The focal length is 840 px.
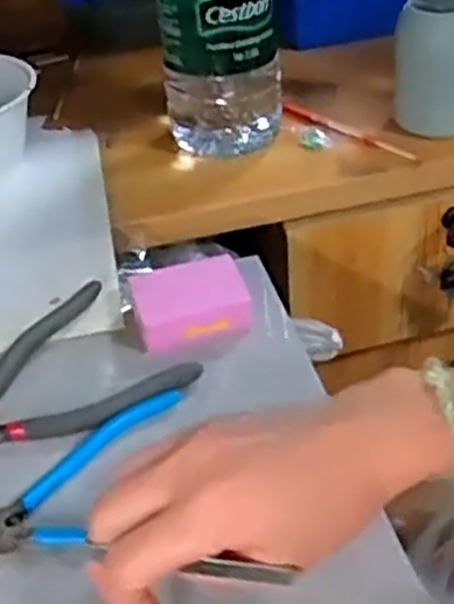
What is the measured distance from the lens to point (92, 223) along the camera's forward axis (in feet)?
2.15

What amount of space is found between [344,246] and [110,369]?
0.842ft

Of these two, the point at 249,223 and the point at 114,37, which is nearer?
the point at 249,223

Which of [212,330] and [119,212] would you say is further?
[119,212]

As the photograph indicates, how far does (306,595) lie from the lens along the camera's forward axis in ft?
1.35

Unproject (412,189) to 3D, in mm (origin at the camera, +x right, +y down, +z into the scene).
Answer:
(156, -95, 706)

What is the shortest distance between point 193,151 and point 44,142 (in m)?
0.15

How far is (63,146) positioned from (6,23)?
0.40m

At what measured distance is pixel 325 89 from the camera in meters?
0.84

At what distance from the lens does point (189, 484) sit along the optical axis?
36.6 cm

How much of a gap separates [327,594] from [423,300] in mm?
405

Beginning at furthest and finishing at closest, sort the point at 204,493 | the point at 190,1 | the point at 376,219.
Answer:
the point at 376,219
the point at 190,1
the point at 204,493

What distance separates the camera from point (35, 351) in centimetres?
55.8

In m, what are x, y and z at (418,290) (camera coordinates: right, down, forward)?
(0.169, -0.012, 0.759)

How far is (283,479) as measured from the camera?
366mm

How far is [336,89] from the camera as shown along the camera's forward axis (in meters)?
0.84

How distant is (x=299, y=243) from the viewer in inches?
27.91

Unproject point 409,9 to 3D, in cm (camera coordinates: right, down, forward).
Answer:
(15.4, -24.6, 68.8)

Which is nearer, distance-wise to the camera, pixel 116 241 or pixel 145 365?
pixel 145 365

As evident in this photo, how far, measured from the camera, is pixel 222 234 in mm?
708

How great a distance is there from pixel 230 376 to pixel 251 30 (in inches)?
11.78

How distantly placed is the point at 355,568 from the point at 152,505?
107 mm

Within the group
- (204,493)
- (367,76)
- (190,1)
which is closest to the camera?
(204,493)
